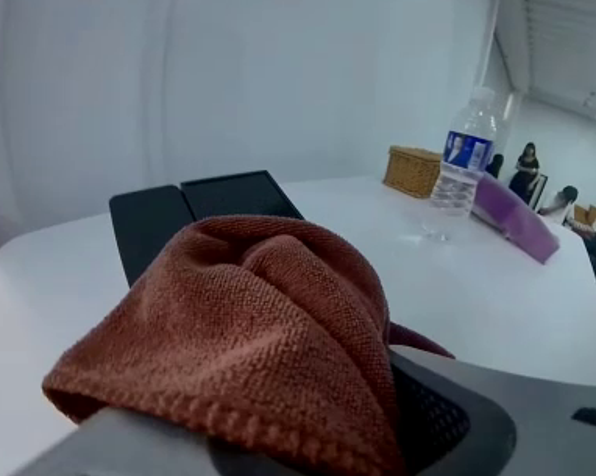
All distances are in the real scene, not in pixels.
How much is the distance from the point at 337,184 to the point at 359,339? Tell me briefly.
Around 48.9 centimetres.
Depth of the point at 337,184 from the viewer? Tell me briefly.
Around 53.1 centimetres.
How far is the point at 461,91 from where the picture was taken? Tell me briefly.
It's roughly 103.8 centimetres from the lens.
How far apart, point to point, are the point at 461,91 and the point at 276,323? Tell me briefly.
approx 163.1 centimetres
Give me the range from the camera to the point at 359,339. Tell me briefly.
Approximately 7.3 centimetres.
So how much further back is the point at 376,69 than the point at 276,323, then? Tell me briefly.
It's 55.1 centimetres farther away.
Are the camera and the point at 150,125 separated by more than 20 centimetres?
yes
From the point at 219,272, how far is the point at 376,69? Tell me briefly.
Around 81.2 centimetres.
